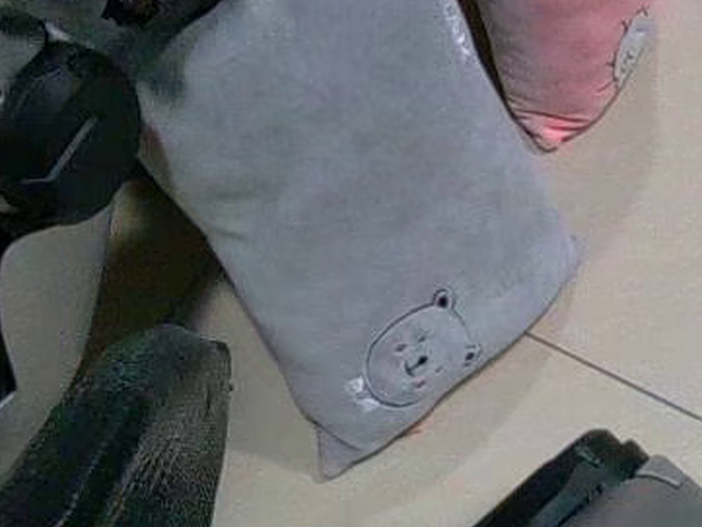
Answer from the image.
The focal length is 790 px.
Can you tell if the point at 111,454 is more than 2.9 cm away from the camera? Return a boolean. true
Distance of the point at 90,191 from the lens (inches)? The camera is 15.3 in from the point at 90,191.
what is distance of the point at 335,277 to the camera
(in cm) Approximately 48.5 cm.
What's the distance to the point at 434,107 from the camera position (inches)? Looks like 18.0 in.
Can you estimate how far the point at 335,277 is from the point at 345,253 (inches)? Approximately 0.7 in.
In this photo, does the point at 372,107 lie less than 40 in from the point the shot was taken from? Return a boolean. true
